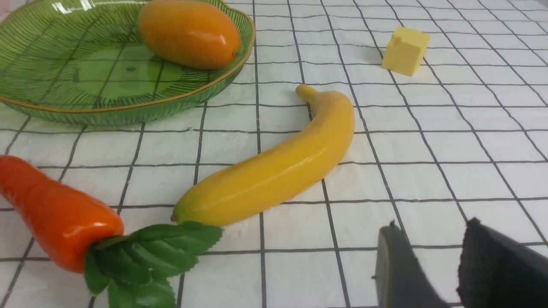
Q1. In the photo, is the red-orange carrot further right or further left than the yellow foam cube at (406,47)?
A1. Left.

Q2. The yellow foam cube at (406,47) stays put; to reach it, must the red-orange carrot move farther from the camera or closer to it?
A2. Farther.

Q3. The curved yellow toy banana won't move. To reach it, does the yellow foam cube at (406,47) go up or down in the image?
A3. Down.

